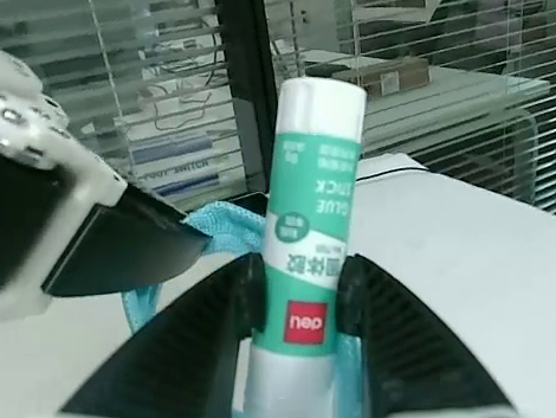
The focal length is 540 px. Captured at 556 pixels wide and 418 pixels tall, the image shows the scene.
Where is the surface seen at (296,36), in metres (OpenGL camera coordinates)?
(0.028, 0.263, -0.804)

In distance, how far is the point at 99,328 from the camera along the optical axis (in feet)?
1.734

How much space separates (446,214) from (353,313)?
1.699 ft

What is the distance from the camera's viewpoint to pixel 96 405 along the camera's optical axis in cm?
8.7

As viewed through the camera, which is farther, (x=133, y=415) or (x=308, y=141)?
(x=308, y=141)

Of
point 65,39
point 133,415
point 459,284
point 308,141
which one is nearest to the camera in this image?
point 133,415

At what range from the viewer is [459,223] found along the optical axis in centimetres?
59.1

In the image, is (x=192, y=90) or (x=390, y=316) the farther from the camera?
(x=192, y=90)

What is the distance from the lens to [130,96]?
0.731 metres

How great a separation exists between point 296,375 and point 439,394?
0.057 meters

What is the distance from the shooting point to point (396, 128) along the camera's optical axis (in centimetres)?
94.3

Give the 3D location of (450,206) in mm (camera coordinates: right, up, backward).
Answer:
(204, 3, -627)

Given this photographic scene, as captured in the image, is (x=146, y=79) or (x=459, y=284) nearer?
(x=459, y=284)

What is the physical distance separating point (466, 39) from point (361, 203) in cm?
46.2

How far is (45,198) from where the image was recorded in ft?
0.512

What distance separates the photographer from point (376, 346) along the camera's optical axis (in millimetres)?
102

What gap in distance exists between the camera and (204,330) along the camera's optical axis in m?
0.109

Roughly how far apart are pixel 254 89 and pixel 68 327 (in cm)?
39.1

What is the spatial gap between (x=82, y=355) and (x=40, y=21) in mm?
422

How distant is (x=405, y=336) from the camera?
0.341 ft

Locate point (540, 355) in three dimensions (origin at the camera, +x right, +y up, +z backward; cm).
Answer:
(19.6, -11.0, -39.9)

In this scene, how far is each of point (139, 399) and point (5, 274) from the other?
8.8cm

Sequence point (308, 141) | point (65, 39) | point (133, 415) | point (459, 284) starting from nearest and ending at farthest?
point (133, 415)
point (308, 141)
point (459, 284)
point (65, 39)
